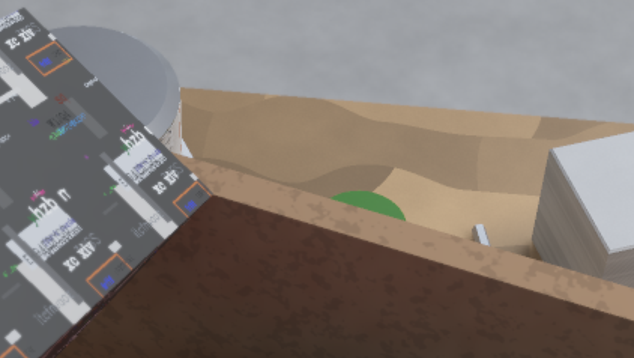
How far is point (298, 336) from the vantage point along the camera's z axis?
0.47m

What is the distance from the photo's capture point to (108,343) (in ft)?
1.67

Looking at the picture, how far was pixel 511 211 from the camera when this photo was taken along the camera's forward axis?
671 mm

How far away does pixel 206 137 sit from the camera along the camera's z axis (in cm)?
69.3

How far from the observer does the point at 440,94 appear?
1.77 m

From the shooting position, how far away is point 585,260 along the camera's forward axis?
612 mm

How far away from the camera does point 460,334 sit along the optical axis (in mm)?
446

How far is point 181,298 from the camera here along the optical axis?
18.87 inches

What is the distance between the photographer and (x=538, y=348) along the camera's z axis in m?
0.44
